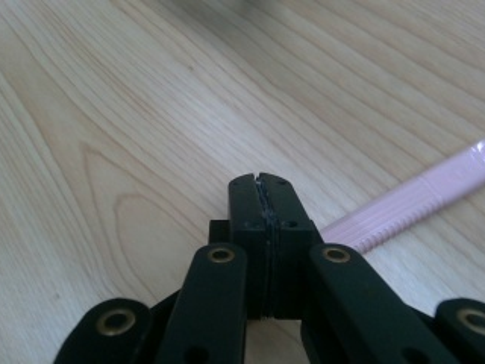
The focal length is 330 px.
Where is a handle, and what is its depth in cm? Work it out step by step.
Position in the image: (431, 185)
Edges: (432, 169), (451, 202)
Size in the image = sqrt((451 - 432)^2 + (202 - 169)^2) = 38 px
Physical size ≈ 1.2 cm
Depth = focal length * physical size / size in the image = 330 * 1.2 / 38 = 10.4 cm
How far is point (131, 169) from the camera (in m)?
0.13
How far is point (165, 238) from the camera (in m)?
0.12
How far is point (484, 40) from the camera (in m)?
0.13
